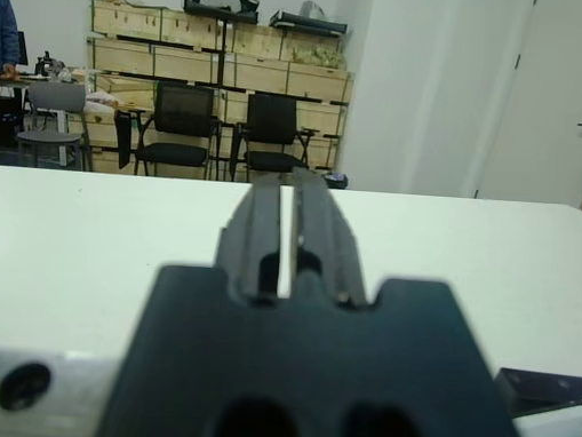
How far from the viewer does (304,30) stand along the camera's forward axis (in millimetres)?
2615

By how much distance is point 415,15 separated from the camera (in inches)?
97.63

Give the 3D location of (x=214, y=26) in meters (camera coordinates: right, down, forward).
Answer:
(-0.561, -1.404, 2.424)

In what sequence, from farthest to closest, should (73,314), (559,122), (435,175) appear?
(435,175), (559,122), (73,314)

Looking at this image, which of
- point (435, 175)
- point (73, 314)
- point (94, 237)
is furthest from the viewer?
point (435, 175)

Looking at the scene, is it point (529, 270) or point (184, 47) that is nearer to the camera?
point (529, 270)

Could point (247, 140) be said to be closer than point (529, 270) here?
No

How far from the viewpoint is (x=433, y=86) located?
2.679 meters

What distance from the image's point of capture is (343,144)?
2.805 m

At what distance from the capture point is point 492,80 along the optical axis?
2.685m

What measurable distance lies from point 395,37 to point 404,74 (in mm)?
285

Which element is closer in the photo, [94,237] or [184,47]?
[94,237]

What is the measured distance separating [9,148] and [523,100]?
3.899 metres

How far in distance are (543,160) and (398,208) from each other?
2.236 metres

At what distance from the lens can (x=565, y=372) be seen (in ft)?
0.896

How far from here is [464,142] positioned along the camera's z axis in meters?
2.864

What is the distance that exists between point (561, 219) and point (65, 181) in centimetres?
92.5

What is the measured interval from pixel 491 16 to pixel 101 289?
320.3 cm

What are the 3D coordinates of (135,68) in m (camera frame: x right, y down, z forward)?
(-1.140, -1.104, 2.423)

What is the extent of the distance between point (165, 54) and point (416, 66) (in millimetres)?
1911

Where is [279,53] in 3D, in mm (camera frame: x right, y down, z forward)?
(-90, -1304, 2624)

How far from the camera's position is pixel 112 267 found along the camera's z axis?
32.0cm

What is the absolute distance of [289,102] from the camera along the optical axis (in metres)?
2.440
